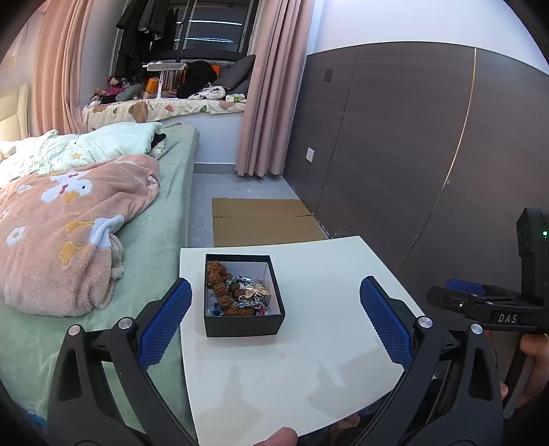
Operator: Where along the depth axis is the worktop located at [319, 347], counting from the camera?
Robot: 0.271 m.
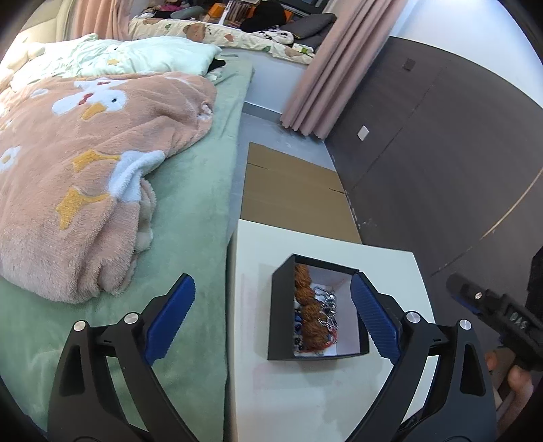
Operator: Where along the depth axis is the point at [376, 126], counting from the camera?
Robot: 1.125 m.
